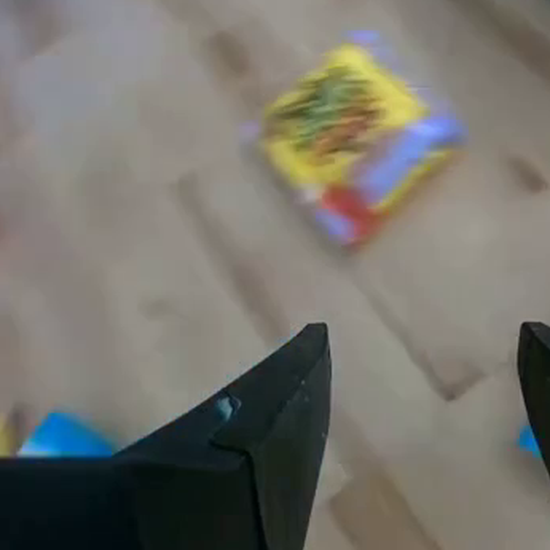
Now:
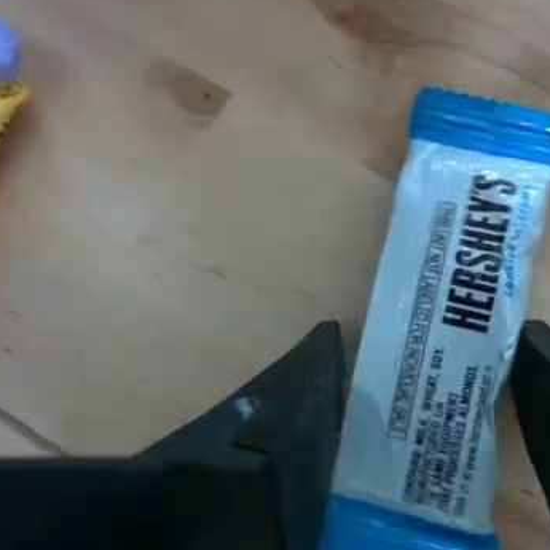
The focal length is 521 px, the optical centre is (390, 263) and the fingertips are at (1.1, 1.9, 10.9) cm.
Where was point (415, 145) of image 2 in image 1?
out of view
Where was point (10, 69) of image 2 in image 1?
[447, 140]
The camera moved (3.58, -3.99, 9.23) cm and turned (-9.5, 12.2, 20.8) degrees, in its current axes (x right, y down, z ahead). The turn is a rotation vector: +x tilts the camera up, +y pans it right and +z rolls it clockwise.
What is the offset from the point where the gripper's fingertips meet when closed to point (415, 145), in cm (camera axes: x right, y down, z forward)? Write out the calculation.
Match in image 1: out of view, so can't triangulate
Depth by eye ≈ 9.9 cm
Right of the camera = (x − centre x) × depth / focal length = (415 − 390) × 9.9 / 521 = 0.5 cm
Down from the camera = (y − centre y) × depth / focal length = (145 − 263) × 9.9 / 521 = -2.2 cm
From the fingertips = (right, down, depth) − fingertips = (0.5, -2.2, 9.9) − (1.1, 1.9, 10.9) = (-0.6, -4.1, -1.0) cm
Is that point where the fingertips would close? no
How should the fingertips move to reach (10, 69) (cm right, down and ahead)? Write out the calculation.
Match in image 1: (447, 140)
Lens distortion: small
Corrected for the turn = (447, 140) rotated by (9.5, -12.2, -20.8) degrees = (271, 52)
Shift in x = 271 − 10 = 261 px
Pixels from centre = 271 − 390 = -119 px
Depth = (focal length × move right − pixels from centre × move ahead) / shift = (521 × 3.58 − (-119) × 9.23) / 261 = (1865.18 − (-1098.37)) / 261 = 2963.55 / 261 = 11.4 cm
Right of the camera = (x − centre x) × depth / focal length = (10 − 390) × 11.4 / 521 = -8.3 cm
Down from the camera = (y − centre y) × depth / focal length = (69 − 263) × 11.4 / 521 = -4.2 cm
From the fingertips = (right, down, depth) − fingertips = (-8.3, -4.2, 11.4) − (1.1, 1.9, 10.9) = (-9.4, -6.1, 0.5) cm
Is that point where the fingertips would close? no
